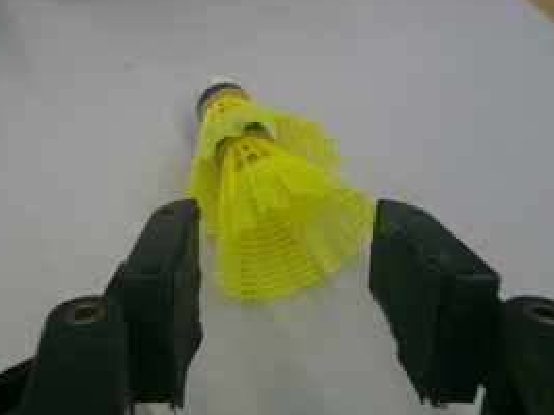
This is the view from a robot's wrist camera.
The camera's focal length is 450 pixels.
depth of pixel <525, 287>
The camera is 0.214 metres from pixel <525, 287>.
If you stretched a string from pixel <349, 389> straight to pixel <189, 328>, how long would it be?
0.109 metres
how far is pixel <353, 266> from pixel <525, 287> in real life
Roughly 0.082 metres in a straight line.
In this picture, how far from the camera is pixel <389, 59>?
0.280 metres or so.
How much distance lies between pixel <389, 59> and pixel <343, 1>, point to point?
Best guess: 0.057 metres.
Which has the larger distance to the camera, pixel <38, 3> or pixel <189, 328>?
I think pixel <38, 3>.
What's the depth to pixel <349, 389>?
Maybe 0.176 metres.
